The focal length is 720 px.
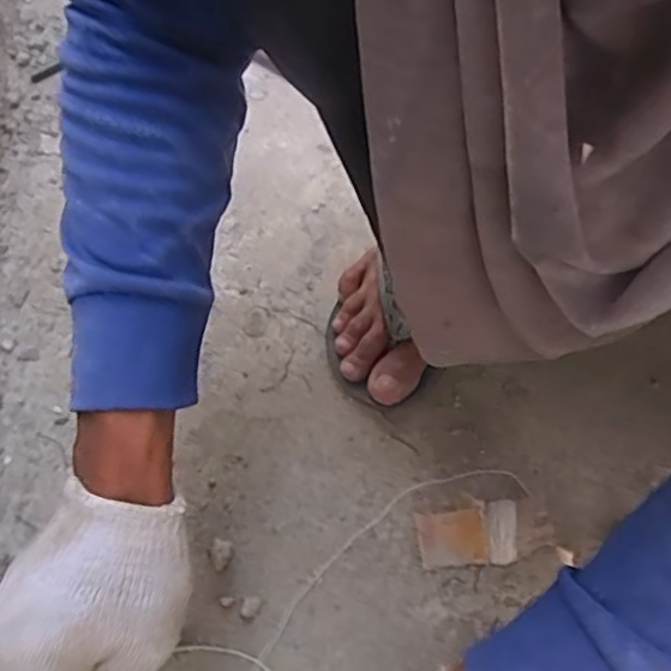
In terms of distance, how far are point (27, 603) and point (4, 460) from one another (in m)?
0.253

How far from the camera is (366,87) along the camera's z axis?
0.252m

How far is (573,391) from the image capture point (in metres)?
0.566

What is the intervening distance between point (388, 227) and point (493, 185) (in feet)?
0.189

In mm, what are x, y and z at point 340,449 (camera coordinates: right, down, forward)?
(5, 89, 569)

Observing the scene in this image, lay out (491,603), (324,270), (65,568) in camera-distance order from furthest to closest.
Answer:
1. (324,270)
2. (491,603)
3. (65,568)

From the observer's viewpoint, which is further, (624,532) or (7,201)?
(7,201)

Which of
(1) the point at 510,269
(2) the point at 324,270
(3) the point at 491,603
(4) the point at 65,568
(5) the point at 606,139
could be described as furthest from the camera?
(2) the point at 324,270

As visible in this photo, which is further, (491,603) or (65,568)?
(491,603)

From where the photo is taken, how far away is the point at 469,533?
0.517 m

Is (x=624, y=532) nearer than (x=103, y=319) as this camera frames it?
Yes

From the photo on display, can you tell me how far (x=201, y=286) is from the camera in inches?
16.04

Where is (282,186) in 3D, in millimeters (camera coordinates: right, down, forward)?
(-48, -141, 693)

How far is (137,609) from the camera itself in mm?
362

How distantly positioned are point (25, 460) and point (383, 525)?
0.283m

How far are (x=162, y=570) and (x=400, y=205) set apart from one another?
0.711ft

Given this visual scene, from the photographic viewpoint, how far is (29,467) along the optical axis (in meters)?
0.588

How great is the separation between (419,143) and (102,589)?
0.827 feet

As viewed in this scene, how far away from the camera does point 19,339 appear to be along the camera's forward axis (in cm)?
64.1

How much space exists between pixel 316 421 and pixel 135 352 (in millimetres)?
232

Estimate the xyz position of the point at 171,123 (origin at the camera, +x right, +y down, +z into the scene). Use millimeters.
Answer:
(-82, -108, 377)

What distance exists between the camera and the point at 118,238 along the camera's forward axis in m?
0.377

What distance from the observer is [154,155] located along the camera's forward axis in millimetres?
376
